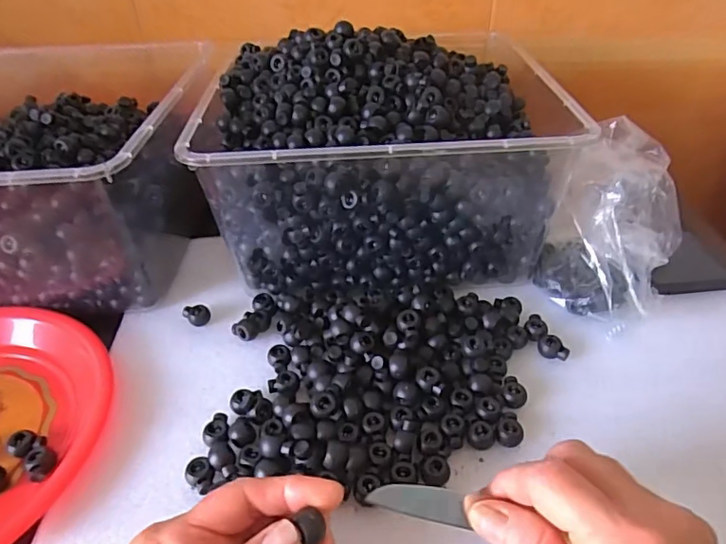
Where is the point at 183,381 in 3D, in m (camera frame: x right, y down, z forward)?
(-0.132, 0.080, 0.393)

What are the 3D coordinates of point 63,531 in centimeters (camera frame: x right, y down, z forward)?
(-17.3, 15.0, 31.0)

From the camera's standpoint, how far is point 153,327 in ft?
1.43

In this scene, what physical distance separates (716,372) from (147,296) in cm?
44.0

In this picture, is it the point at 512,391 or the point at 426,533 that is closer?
the point at 426,533

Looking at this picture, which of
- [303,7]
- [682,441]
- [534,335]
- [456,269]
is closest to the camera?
[682,441]

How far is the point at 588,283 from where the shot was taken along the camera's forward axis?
438 millimetres

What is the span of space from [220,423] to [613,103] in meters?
0.76

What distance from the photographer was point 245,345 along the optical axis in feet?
1.38

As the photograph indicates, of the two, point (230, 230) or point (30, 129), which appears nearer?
point (230, 230)

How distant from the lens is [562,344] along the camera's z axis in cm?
40.3

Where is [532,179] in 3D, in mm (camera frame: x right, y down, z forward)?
(137, -75, 432)

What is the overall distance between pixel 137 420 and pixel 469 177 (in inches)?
11.42

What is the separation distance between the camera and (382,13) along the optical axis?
66.8cm

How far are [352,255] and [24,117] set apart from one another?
329 mm

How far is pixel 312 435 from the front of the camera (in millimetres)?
336

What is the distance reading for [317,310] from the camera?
1.407ft

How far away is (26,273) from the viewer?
1.374 feet

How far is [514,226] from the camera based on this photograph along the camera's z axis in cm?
41.5

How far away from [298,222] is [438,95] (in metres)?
0.16

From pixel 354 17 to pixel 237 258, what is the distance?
0.40 metres

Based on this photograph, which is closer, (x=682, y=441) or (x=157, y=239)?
(x=682, y=441)

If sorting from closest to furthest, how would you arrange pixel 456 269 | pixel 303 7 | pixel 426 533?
pixel 426 533 → pixel 456 269 → pixel 303 7
